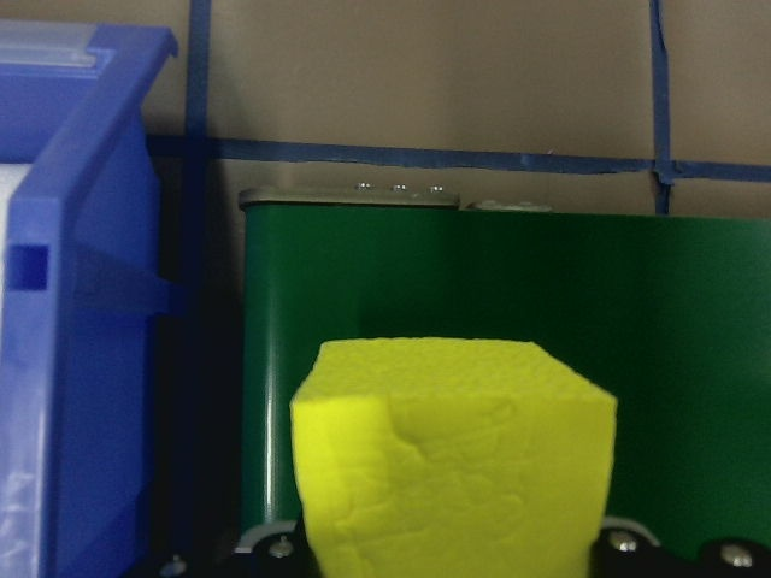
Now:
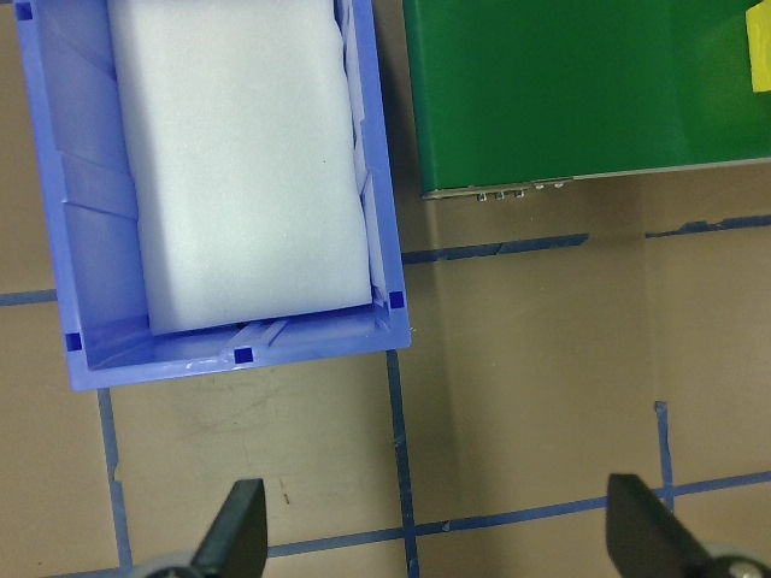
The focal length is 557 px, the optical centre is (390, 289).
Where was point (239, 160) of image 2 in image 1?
out of view
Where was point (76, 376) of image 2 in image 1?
out of view
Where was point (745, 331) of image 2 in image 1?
out of view
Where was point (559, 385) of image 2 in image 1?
out of view
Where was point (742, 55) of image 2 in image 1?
out of view
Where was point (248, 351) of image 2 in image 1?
out of view
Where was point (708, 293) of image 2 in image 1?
out of view
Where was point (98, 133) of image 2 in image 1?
out of view
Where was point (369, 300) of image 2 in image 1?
out of view
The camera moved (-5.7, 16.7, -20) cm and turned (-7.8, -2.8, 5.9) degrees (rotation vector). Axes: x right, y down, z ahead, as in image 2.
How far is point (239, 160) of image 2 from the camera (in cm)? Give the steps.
Same point in image 1: out of view, so can't triangulate
Depth: about 42.6 cm
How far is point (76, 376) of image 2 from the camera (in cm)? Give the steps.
Same point in image 1: out of view, so can't triangulate
Depth: about 32.6 cm
